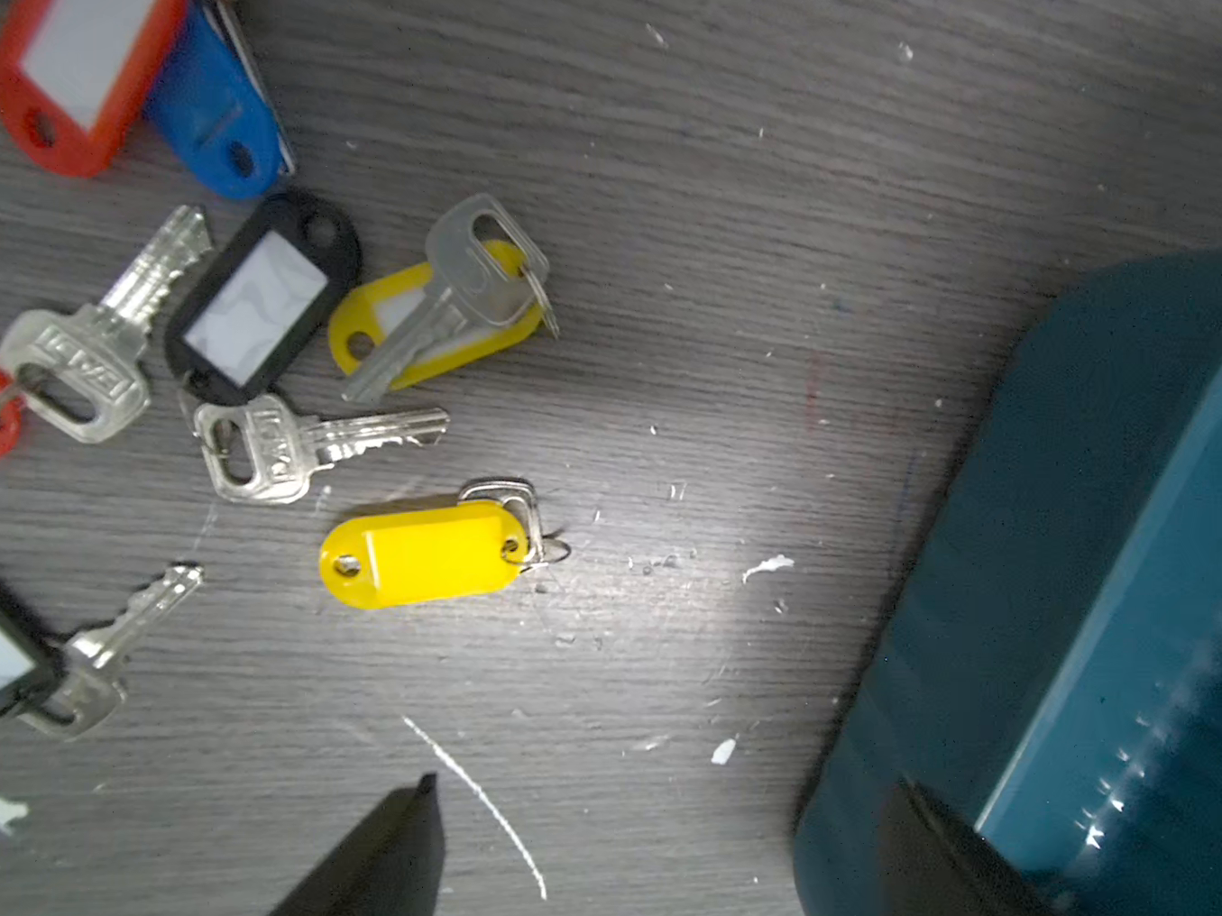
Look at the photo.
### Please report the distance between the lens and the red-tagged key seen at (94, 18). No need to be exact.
The camera is 0.10 m from the red-tagged key seen at (94, 18).

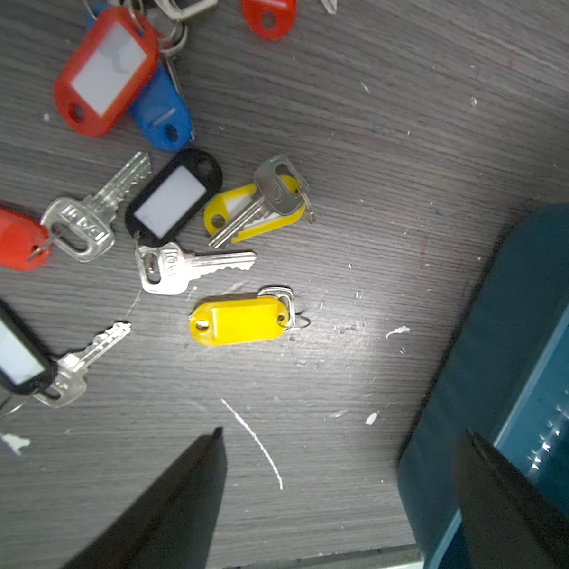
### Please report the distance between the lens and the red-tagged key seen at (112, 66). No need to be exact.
The camera is 0.12 m from the red-tagged key seen at (112, 66).

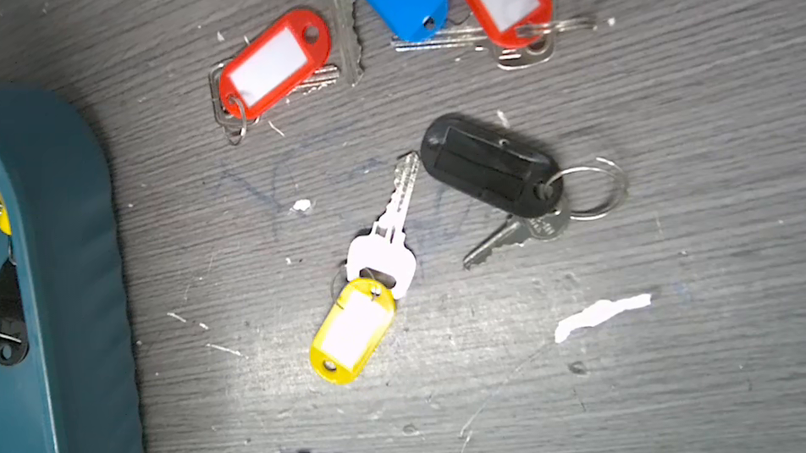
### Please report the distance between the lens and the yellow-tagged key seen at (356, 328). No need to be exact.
The camera is 0.22 m from the yellow-tagged key seen at (356, 328).

